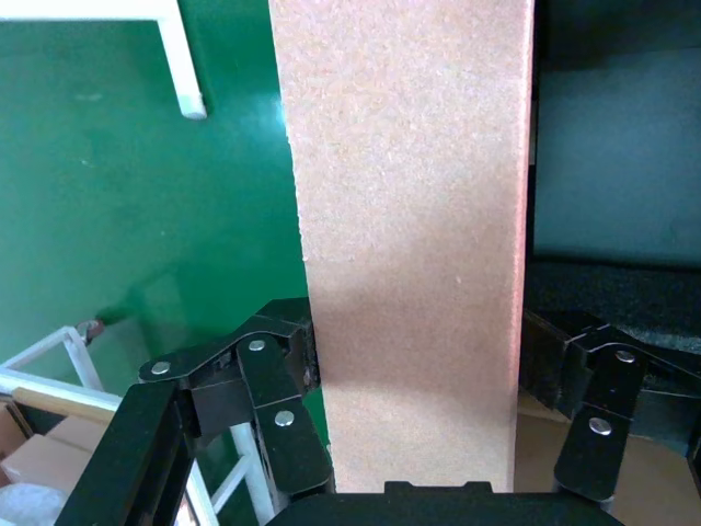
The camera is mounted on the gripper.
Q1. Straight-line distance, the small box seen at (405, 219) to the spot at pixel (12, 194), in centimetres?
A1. Approximately 167.1 cm.

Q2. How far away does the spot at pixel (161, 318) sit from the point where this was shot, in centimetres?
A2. Approximately 148.4 cm.

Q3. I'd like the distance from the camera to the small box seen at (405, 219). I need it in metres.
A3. Approximately 0.117 m.

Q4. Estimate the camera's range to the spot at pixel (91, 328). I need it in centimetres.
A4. Approximately 157.1 cm.

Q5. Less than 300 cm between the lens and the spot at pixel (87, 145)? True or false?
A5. True.

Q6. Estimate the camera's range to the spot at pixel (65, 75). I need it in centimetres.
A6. Approximately 112.5 cm.

